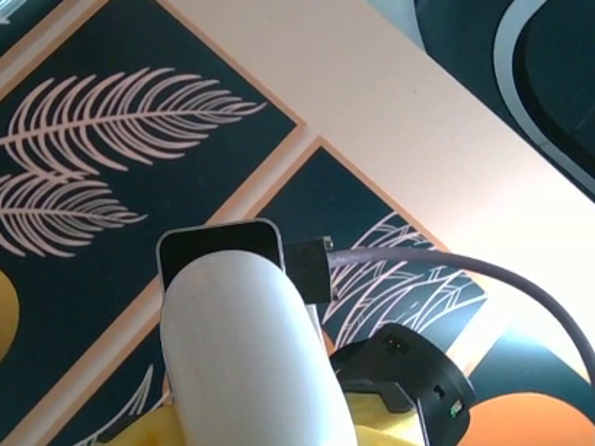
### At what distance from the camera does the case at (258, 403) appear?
6.9 centimetres

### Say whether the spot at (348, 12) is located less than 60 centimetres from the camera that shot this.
nope

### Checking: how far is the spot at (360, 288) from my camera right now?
76.9 centimetres

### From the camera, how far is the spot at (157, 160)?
75.5 centimetres

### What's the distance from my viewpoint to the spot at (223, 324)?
7.6 centimetres

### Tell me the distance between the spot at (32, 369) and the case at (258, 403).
70.5 centimetres

